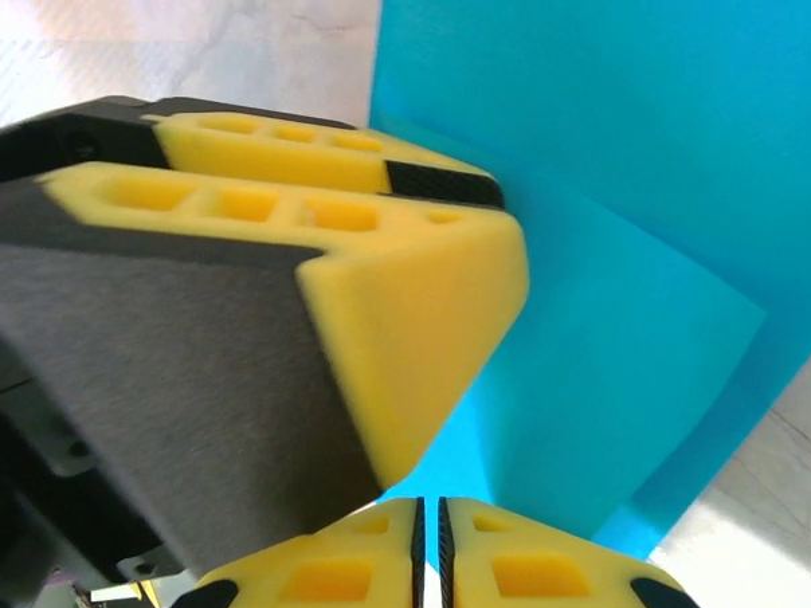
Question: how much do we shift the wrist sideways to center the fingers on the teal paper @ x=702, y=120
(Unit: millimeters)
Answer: 37 right

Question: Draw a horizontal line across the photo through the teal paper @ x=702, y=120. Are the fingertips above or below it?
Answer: below

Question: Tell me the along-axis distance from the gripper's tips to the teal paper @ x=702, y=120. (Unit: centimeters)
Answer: 1.0

